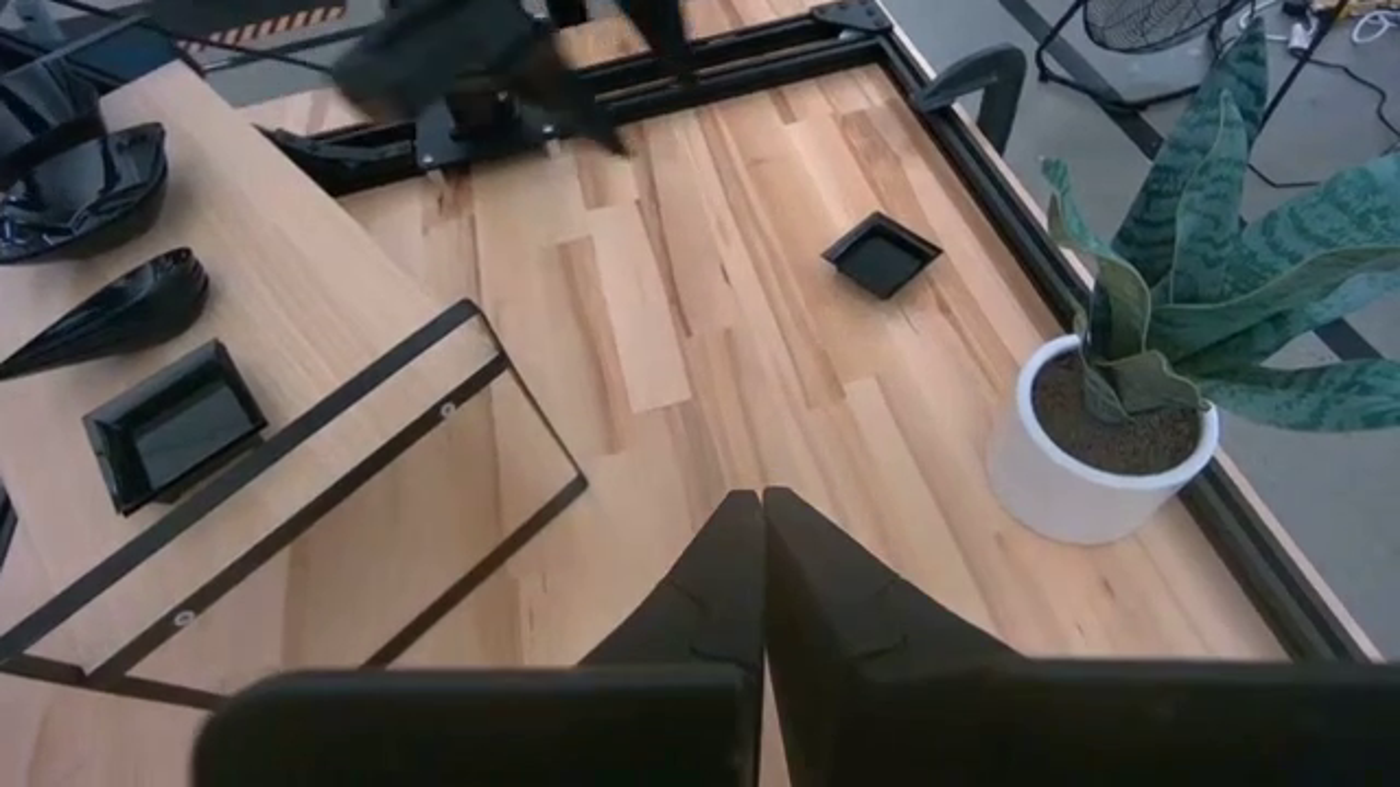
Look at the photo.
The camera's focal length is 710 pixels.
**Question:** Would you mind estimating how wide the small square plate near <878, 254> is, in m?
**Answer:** Approx. 0.056 m

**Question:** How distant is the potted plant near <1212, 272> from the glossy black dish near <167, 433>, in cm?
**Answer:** Approx. 45.0 cm

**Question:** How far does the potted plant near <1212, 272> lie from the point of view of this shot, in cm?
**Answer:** Approx. 29.4 cm

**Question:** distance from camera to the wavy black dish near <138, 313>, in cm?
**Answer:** Approx. 33.3 cm

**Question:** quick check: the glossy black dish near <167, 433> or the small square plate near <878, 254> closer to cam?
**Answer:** The glossy black dish

